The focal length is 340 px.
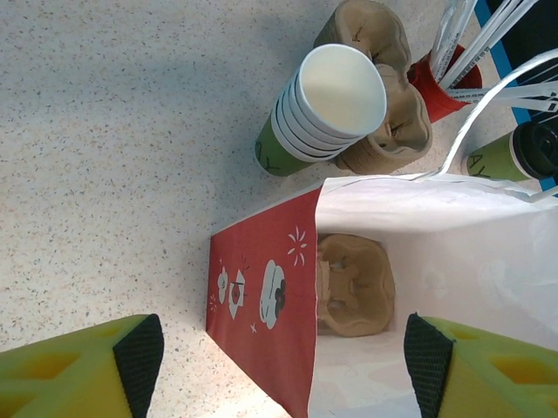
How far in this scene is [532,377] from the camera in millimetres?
66

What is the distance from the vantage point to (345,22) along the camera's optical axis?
0.415 meters

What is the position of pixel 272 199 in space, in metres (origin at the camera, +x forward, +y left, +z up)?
(0.437, 0.008, 0.011)

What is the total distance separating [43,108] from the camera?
1.178ft

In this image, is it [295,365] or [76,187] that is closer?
[295,365]

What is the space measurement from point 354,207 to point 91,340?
9.28 inches

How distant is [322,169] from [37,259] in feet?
1.139

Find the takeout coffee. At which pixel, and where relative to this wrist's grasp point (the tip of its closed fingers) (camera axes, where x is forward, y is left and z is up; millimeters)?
[526, 153], offset (386, -352, 113)

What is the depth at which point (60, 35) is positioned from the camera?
0.381 metres

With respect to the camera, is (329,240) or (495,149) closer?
(329,240)

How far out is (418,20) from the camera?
62.7 centimetres

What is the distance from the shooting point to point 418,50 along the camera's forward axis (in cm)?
60.9

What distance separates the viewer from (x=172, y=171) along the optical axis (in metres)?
0.397

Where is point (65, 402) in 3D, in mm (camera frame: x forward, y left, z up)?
(54, 34, -31)

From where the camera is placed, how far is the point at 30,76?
360 millimetres

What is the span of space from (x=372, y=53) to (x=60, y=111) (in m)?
0.397

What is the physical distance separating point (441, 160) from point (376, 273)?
0.274 metres

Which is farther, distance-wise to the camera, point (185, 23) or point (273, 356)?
point (185, 23)
